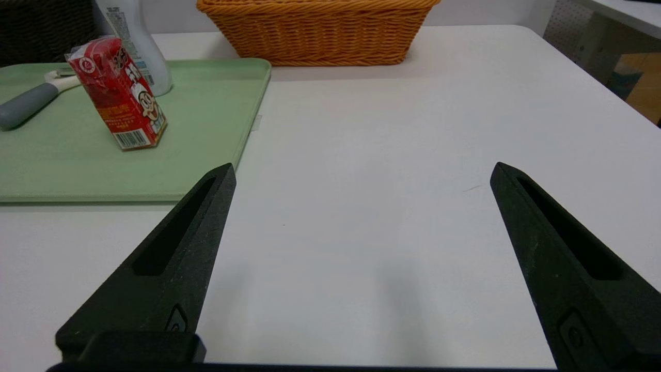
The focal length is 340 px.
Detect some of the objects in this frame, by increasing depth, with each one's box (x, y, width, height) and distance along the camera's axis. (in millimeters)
1. red juice box: [67, 37, 100, 113], 287 mm
2. green tray: [0, 58, 271, 145], 321 mm
3. white plastic bottle: [96, 0, 76, 96], 340 mm
4. gray handled peeler: [0, 68, 80, 63], 351 mm
5. orange wicker basket: [197, 0, 243, 66], 413 mm

